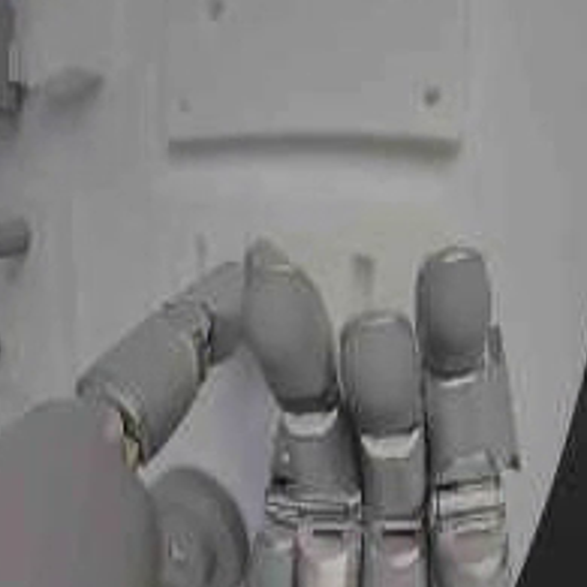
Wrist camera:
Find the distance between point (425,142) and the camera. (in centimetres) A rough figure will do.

13 centimetres

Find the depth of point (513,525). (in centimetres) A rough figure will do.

13 centimetres

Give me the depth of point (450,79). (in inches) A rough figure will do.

5 inches

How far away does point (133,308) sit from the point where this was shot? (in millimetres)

178 millimetres

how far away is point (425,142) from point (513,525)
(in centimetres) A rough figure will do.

11 centimetres

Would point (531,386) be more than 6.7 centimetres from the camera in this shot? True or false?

true

